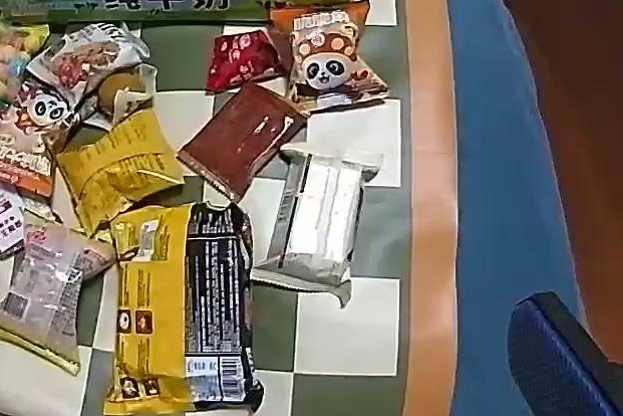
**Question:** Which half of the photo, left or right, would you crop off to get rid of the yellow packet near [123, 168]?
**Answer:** left

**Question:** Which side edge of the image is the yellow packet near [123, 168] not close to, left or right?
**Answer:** right

